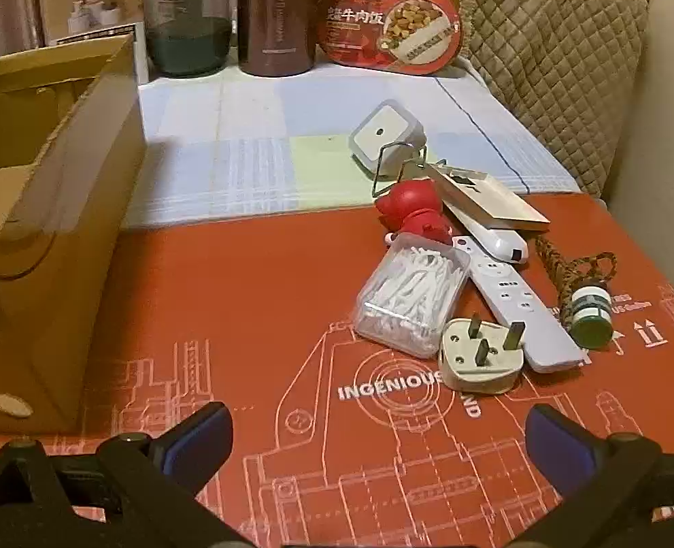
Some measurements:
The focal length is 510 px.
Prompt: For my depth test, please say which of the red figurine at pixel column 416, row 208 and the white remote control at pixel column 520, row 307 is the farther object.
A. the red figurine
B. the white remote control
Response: A.

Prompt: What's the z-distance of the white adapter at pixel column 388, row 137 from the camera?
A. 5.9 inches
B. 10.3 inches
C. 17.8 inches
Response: C.

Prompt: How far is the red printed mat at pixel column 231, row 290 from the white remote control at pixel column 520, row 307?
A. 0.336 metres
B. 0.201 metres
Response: B.

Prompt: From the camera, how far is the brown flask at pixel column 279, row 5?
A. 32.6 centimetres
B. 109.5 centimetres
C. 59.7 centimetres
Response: C.

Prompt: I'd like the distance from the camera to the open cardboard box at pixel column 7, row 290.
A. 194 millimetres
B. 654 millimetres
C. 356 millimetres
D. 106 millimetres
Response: A.

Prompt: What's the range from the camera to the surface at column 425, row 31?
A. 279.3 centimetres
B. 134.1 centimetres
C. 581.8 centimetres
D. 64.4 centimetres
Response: D.

